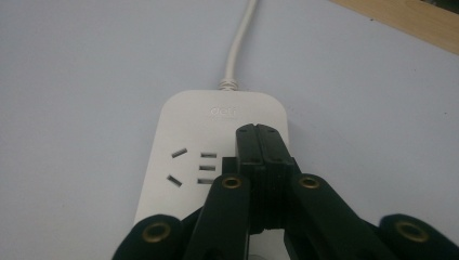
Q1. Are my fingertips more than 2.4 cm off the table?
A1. yes

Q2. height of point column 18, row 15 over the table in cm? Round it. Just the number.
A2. 0

